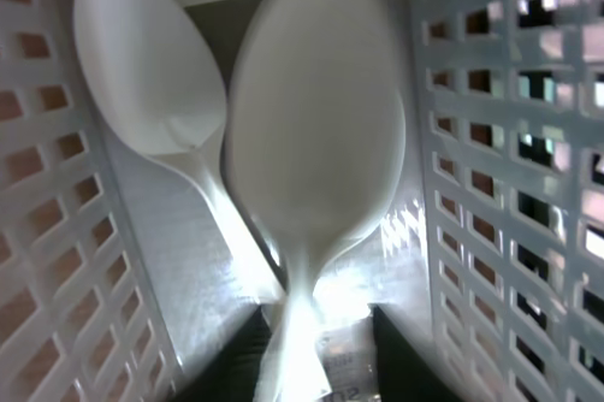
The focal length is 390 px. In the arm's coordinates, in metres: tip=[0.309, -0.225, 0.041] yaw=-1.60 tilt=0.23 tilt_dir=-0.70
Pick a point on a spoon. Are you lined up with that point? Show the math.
Spoon: at (317, 126)
Going straight down, the gripper lands at: (292, 249)
Gap right in the image ≈ 0.009 m
Gap up in the image ≈ 0.042 m
Image right, in the arm's axes = (cos(yaw), sin(yaw)) = (cos(-1.60), sin(-1.60)) = (-0.029, -1.000)
Image up, in the arm's axes = (-sin(yaw), cos(yaw)) = (1.000, -0.029)
Move = gap right · image right + gap up · image up = 0.009 · (-0.029, -1.000) + 0.042 · (1.000, -0.029) = (0.042, -0.010) m
New position = tip + move = (0.309, -0.225) + (0.042, -0.010) = (0.351, -0.235) m
Distance to move = √(0.042² + (-0.010)²) = 0.043 m
Lined up (within 0.02 m)? 0.043 ≥ 0.02, so no
